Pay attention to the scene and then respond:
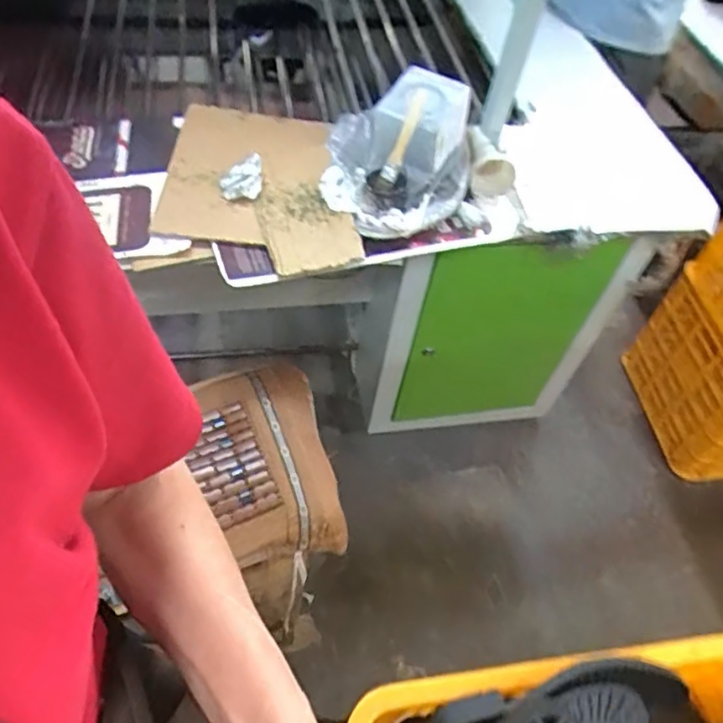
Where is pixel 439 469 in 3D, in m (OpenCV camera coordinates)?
(0.202, 0.278, 1.564)

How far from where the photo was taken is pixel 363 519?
1.436 m

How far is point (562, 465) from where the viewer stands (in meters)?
1.592

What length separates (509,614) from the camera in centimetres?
128.9

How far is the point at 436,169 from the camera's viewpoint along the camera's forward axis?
90.8 cm

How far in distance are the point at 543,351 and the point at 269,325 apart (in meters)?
0.783

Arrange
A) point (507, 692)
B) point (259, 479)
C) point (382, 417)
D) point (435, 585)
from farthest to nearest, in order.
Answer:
point (382, 417), point (435, 585), point (259, 479), point (507, 692)

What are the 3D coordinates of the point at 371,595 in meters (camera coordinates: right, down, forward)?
(0.024, 0.534, 1.380)

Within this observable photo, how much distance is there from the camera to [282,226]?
2.864 feet

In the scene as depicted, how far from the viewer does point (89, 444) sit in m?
0.233

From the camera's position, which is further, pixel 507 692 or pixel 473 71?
pixel 473 71

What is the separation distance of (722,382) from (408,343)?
2.557 ft

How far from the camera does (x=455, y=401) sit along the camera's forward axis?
4.763 feet

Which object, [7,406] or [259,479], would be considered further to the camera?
[259,479]

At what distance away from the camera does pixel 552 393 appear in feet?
4.806

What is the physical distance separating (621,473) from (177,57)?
1.588 m

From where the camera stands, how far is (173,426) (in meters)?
0.338

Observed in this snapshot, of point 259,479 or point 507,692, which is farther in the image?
point 259,479

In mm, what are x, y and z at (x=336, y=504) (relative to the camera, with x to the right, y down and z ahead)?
(-34, 194, 824)

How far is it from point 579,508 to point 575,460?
0.139 meters

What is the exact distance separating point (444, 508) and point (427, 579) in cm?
19.3

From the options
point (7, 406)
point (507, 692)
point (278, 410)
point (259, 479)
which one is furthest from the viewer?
point (278, 410)

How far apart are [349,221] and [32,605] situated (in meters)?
0.748
